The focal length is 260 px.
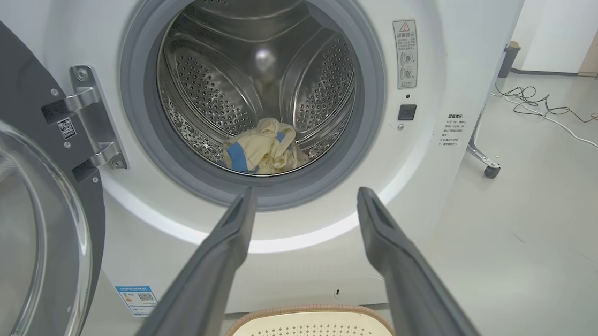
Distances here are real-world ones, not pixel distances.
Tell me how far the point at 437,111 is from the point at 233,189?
319 millimetres

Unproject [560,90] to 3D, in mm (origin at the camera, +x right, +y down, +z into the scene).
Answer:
(2358, -694, 2186)

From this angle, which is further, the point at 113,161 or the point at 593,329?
the point at 593,329

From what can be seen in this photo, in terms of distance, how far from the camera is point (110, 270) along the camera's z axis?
0.458 metres

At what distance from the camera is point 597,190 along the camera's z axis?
994mm

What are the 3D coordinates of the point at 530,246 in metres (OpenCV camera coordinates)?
(0.705, 0.240, 0.769)

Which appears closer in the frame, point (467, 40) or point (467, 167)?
point (467, 40)

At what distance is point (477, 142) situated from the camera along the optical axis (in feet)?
4.379

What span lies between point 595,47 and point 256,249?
3976mm

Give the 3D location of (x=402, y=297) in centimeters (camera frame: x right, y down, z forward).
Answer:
(2.6, 3.3, 6.7)

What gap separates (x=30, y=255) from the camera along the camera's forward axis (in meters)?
0.265

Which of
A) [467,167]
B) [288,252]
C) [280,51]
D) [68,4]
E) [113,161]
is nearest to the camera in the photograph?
[68,4]

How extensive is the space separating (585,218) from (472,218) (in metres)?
0.420

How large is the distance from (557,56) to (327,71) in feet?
10.964

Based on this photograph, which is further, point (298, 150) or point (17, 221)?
point (298, 150)

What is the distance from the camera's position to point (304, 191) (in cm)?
41.8

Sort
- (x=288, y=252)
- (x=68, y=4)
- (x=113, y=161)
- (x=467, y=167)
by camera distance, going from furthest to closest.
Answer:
(x=467, y=167)
(x=288, y=252)
(x=113, y=161)
(x=68, y=4)

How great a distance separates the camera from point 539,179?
106.1cm

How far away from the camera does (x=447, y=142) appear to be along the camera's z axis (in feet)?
1.191

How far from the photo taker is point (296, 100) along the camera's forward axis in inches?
27.43

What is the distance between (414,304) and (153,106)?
0.370m

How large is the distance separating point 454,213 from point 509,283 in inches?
10.53

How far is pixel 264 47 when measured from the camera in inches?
23.65
